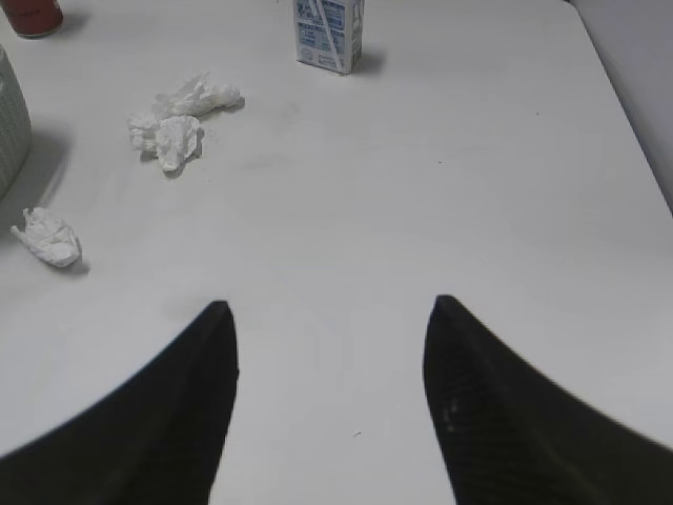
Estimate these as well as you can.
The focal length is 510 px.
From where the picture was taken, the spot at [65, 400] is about 333 millimeters away.
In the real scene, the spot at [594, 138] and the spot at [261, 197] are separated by 308 millimeters, point to point.
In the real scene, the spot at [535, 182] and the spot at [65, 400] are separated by 393 millimeters, point to point.
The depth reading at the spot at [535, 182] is 447 millimeters.
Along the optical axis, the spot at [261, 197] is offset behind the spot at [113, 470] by 386 millimeters.
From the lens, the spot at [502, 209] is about 429 millimeters away.
